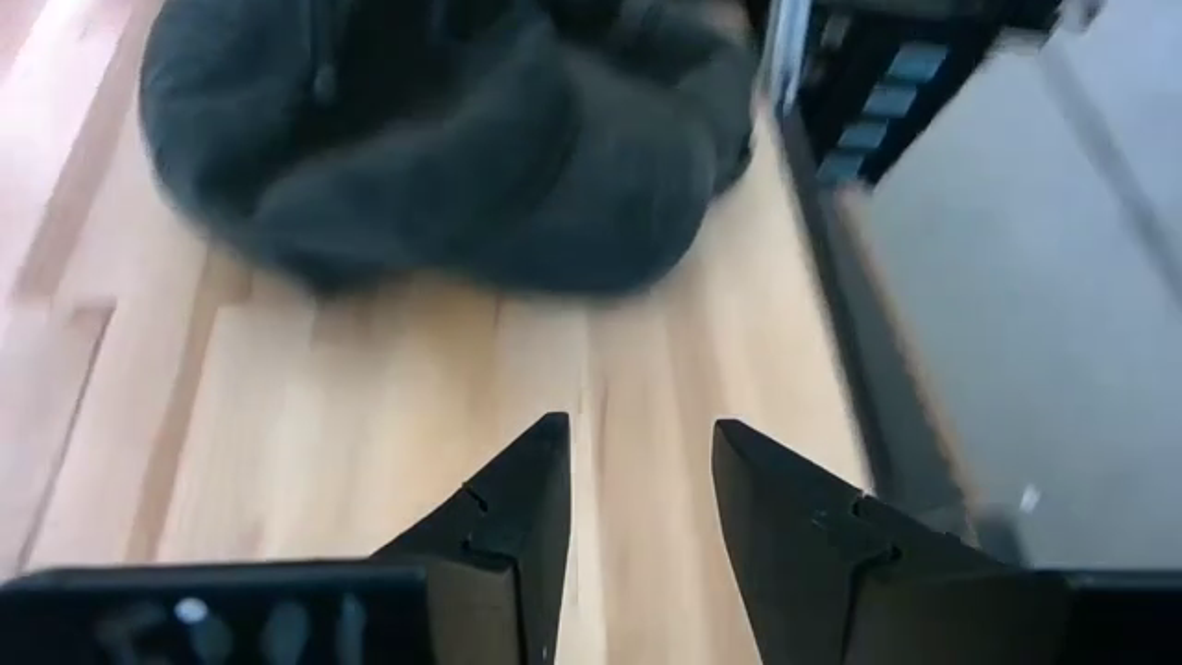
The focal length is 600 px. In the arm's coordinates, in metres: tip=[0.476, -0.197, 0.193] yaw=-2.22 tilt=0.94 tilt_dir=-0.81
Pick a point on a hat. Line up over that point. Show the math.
Hat: pixel (444, 150)
Going straight down, the gripper lands at: (528, 610)
Error right in the picture ~ -0.059 m
Error up in the picture ~ 0.166 m
Picture right, in the arm's axes = (cos(yaw), sin(yaw)) = (cos(-2.22), sin(-2.22)) = (-0.605, -0.797)
Picture up, in the arm's axes = (-sin(yaw), cos(yaw)) = (0.797, -0.605)
Move = error right * picture right + error up * picture up = -0.059 * (-0.605, -0.797) + 0.166 * (0.797, -0.605) = (0.168, -0.053) m
Target = tip + move = (0.476, -0.197) + (0.168, -0.053) = (0.644, -0.250) m
Distance to move = sqrt(0.168**2 + (-0.053)**2) = 0.176 m
Lined up to begin with (within 0.02 m)? 0.176 >= 0.02, so no
